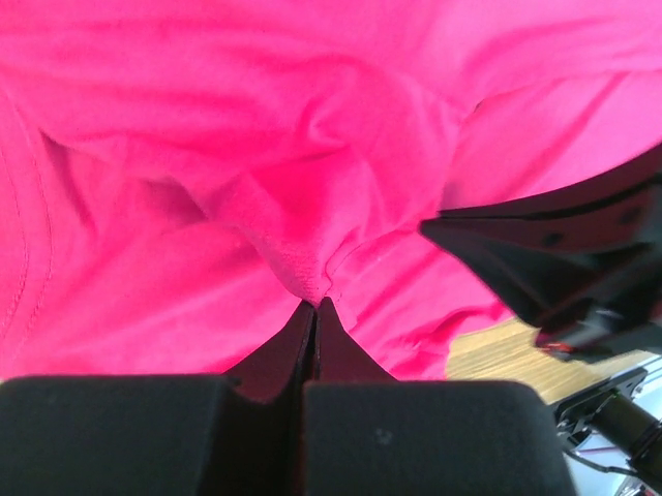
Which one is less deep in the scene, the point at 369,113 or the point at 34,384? the point at 34,384
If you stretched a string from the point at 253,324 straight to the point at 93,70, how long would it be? Just about 5.7 inches.
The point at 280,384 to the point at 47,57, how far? Close to 5.5 inches.
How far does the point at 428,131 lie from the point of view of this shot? Maybe 8.3 inches.
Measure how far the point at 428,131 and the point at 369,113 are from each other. Estimated: 1.3 inches.
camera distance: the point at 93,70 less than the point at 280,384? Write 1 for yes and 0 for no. 0
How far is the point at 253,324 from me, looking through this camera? The depth is 9.1 inches.
